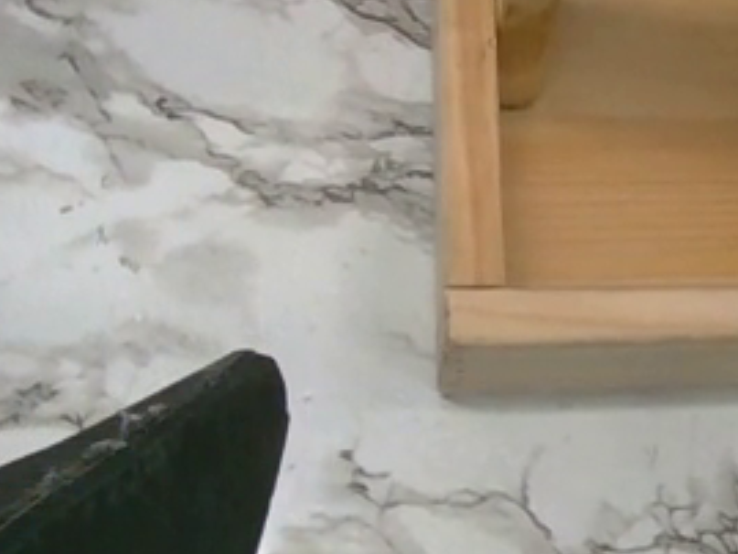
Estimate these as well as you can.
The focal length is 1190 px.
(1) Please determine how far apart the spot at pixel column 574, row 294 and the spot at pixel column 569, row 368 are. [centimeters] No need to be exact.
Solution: About 3 centimeters apart.
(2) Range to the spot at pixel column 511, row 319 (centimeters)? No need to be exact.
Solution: Close to 32 centimeters.
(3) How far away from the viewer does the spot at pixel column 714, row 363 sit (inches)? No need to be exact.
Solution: It's roughly 13 inches from the lens.
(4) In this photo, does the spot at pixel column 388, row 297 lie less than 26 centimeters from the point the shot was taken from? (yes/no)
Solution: no
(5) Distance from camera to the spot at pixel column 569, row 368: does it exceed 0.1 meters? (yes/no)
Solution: yes
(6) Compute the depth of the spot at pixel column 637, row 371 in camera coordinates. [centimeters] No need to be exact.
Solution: Its depth is about 34 centimeters.
